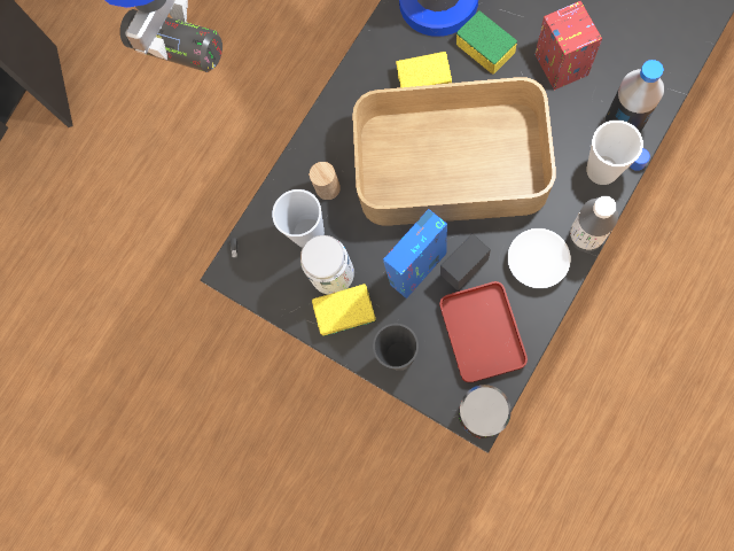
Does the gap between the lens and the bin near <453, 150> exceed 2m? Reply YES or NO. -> NO
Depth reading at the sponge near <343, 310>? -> 1.26m
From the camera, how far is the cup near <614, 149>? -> 1.28m
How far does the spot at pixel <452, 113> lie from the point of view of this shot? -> 1.35m
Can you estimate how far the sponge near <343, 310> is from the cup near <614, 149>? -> 0.52m
